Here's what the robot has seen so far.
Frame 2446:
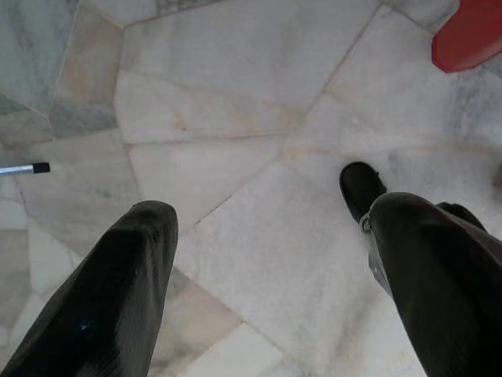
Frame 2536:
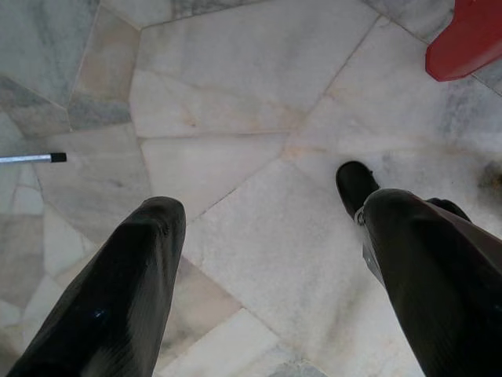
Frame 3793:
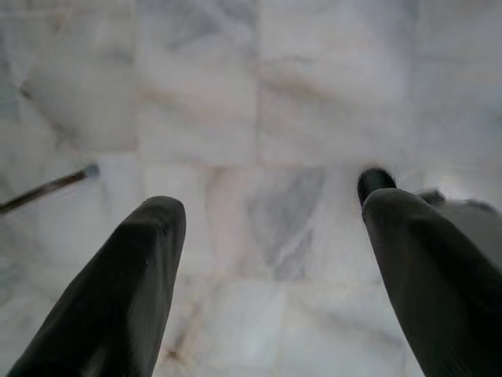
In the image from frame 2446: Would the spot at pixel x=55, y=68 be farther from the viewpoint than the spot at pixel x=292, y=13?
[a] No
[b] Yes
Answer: [b]
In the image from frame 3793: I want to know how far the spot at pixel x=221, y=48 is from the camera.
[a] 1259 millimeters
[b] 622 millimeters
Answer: [b]
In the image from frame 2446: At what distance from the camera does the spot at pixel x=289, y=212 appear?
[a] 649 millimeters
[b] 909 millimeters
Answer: [a]
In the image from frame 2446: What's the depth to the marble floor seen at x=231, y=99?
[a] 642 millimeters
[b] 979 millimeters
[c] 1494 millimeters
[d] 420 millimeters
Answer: [a]
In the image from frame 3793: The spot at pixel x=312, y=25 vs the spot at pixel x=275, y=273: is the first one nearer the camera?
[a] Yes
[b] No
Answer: [a]
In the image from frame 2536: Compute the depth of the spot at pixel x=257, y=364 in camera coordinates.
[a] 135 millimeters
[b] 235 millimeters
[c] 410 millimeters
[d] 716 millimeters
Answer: [d]
